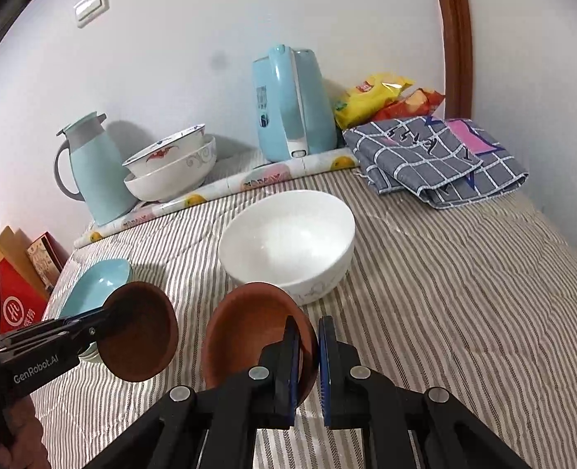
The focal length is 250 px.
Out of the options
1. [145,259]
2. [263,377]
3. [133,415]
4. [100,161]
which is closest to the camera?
[263,377]

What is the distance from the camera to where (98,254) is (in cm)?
38.9

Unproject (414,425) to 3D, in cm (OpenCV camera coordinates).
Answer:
(3.8, 5.8, 5.4)

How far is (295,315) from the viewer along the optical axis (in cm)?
10.8

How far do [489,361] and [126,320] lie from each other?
0.958 ft

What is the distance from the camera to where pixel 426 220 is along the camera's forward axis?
27.9 centimetres

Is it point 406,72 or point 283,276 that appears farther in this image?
point 406,72

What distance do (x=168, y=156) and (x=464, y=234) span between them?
0.445 metres

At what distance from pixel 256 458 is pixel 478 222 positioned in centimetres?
35.1

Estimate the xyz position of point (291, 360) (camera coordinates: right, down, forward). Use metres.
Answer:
(0.000, 0.044, 0.081)

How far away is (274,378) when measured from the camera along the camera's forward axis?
0.245 ft

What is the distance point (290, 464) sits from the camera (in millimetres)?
124

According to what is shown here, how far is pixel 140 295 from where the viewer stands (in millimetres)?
161

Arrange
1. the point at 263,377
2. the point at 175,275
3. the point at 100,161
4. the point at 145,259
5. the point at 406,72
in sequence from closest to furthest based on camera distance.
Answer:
the point at 263,377 < the point at 175,275 < the point at 145,259 < the point at 100,161 < the point at 406,72

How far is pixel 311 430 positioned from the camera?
141mm

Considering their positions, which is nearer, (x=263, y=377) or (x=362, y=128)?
(x=263, y=377)

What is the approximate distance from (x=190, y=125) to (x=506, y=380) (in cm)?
65.6

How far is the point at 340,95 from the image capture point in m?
0.502

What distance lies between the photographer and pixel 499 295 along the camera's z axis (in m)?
0.181

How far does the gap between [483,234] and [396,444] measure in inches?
11.68

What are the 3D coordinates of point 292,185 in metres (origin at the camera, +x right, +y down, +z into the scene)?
(0.006, -0.077, 0.393)

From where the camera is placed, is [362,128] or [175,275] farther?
[362,128]

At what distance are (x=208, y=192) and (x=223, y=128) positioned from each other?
0.209 m
